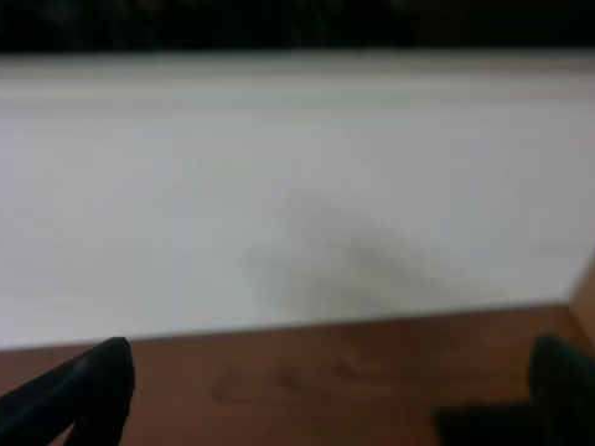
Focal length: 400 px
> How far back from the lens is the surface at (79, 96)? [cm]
Around 36.6 cm.
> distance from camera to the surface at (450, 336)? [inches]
It's about 23.0 in away.
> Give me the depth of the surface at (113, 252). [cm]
46.7 cm or so.
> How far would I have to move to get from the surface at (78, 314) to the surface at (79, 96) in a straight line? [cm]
That's roughly 29.2 cm.
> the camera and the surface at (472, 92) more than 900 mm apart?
No.
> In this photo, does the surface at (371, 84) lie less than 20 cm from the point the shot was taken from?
No.
